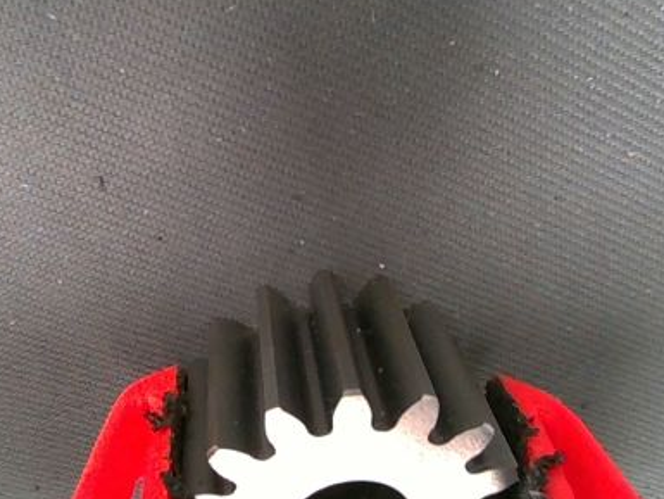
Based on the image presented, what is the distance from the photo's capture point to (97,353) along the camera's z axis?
0.307 ft

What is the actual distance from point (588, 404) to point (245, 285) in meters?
0.06

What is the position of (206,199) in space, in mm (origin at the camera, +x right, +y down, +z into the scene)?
(-16, -6, 85)

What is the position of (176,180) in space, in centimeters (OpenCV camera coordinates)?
(-2.0, -0.9, 8.3)

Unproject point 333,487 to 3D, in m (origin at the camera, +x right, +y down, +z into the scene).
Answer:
(0.000, 0.032, 0.092)

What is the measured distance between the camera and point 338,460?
0.249ft

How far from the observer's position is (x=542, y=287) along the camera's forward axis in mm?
100

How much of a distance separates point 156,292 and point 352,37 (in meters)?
0.04

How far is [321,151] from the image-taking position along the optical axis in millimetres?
84

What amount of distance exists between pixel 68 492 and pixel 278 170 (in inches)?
2.56

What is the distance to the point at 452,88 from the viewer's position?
3.27 inches

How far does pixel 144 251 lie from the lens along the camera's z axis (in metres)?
0.09

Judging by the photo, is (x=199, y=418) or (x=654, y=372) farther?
(x=654, y=372)

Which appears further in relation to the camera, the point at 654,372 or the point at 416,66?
the point at 654,372

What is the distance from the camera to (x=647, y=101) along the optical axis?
8.8cm

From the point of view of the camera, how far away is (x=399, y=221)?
0.09 meters

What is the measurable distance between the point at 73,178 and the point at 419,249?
0.05m

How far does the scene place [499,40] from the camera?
0.266 feet

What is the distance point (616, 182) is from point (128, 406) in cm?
7.1

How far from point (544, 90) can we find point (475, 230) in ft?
0.07
